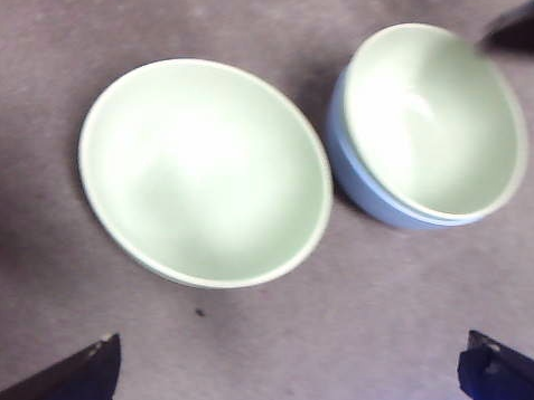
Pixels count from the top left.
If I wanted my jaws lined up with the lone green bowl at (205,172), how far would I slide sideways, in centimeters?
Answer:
Roughly 5.7cm left.
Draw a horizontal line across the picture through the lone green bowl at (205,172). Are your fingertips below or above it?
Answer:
The fingertips appear below the lone green bowl at (205,172) in the picture.
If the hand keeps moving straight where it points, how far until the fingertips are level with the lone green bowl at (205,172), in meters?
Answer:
Roughly 0.210m ahead of the tips.
